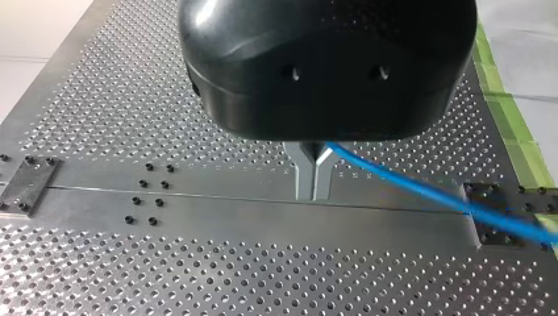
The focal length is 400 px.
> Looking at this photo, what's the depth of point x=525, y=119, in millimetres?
Somewhere near 663 mm.
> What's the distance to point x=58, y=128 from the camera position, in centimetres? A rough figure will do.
Around 62 cm.
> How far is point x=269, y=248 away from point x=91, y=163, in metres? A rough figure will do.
It comes to 0.29 m.
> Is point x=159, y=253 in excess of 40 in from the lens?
no
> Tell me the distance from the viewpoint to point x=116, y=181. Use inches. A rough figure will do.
That's 22 in.
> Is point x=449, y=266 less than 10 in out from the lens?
no
